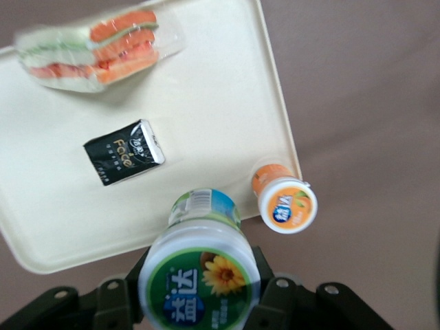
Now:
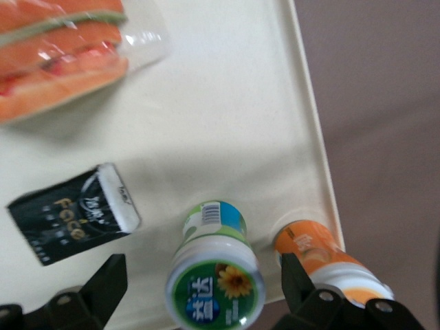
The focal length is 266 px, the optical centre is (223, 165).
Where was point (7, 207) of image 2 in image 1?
[84, 145]
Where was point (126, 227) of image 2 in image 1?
[157, 160]
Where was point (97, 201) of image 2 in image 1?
[140, 141]
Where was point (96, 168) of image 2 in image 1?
[139, 121]
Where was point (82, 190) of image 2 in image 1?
[131, 134]
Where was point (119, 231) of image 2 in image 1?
[153, 161]
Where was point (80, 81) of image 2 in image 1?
[136, 64]
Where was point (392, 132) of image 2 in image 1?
[332, 99]
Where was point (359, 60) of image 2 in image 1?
[308, 51]
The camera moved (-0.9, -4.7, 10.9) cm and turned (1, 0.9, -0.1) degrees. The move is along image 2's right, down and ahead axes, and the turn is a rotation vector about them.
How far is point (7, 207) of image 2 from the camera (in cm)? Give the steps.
In image 1: (84, 145)
Lens distortion: small
With the camera's turn undone = (84, 145) rotated by (-1, -0.9, 0.1) degrees = (79, 149)
Parallax in x = 79 − 7 = 72 px
Pixels from centre = 79 − 223 = -144 px
Depth = (focal length × move right − pixels from centre × move ahead) ÷ parallax = (266 × (-0.9) − (-144) × 10.9) ÷ 72 = (-239.4 − (-1569.6)) ÷ 72 = 1330.2 ÷ 72 = 18.5 cm
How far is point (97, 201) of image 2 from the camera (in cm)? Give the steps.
In image 1: (140, 141)
Lens distortion: small
With the camera's turn undone = (140, 141) rotated by (-1, -0.9, 0.1) degrees = (136, 145)
Parallax in y = 145 − 201 = -56 px
Pixels from centre = 145 − 165 = -20 px
Depth = (focal length × move down − pixels from centre × move ahead) ÷ parallax = (266 × (-4.7) − (-20) × 10.9) ÷ (-56) = (-1250.2 − (-218)) ÷ (-56) = -1032.2 ÷ (-56) = 18.4 cm
